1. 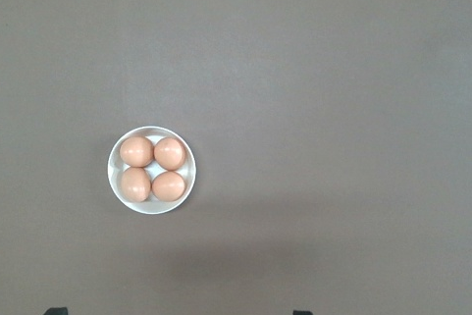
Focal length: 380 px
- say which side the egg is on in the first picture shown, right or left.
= left
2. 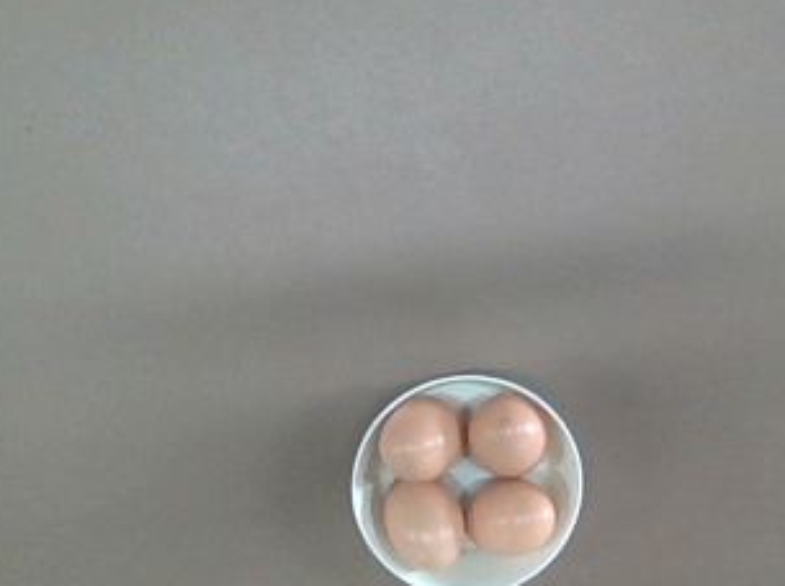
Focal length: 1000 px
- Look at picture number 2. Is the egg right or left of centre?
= right
